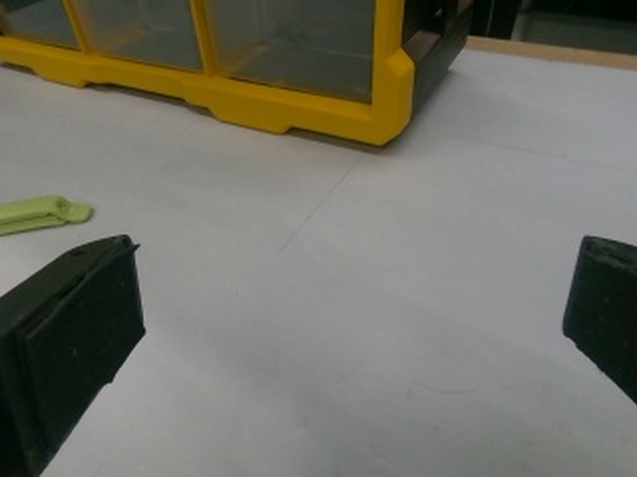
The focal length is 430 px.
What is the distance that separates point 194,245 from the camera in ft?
0.676

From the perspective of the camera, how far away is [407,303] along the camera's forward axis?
0.175 meters

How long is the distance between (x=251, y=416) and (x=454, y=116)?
225 millimetres

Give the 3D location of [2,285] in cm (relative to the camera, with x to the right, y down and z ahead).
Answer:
(-14.1, 2.1, 19.1)

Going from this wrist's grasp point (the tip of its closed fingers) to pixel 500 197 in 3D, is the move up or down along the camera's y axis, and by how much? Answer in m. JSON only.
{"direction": "up", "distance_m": 0.027}

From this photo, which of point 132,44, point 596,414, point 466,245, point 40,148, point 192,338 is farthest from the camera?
point 132,44

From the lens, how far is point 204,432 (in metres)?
0.141

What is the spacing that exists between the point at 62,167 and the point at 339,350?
0.209 m

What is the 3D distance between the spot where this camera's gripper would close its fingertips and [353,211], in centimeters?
10.8

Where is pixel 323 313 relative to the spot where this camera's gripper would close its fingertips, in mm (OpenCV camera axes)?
(-6, 23, 61)

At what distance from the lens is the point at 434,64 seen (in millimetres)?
258

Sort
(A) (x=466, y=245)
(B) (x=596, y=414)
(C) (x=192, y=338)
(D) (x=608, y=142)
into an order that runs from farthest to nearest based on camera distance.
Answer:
(D) (x=608, y=142) → (A) (x=466, y=245) → (C) (x=192, y=338) → (B) (x=596, y=414)

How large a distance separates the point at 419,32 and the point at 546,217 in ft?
0.393

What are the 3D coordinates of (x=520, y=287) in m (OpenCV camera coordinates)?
(0.083, 0.020, 0.178)

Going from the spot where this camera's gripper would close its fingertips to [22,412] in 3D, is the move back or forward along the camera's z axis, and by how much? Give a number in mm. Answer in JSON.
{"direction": "back", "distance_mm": 54}

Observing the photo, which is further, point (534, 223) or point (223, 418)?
point (534, 223)

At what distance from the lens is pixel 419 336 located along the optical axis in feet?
0.536

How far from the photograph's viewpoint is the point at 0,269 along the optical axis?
19.9 centimetres

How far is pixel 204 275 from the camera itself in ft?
0.628

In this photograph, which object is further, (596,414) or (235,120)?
(235,120)

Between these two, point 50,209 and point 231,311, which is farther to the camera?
point 50,209

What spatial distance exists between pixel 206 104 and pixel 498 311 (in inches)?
8.73

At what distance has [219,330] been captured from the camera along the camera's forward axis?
170 millimetres

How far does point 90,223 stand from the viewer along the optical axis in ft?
0.724

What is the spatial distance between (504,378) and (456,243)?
67 millimetres

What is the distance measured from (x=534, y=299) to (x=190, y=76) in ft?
0.811

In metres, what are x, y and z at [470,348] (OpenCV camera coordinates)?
(0.056, 0.040, 0.159)
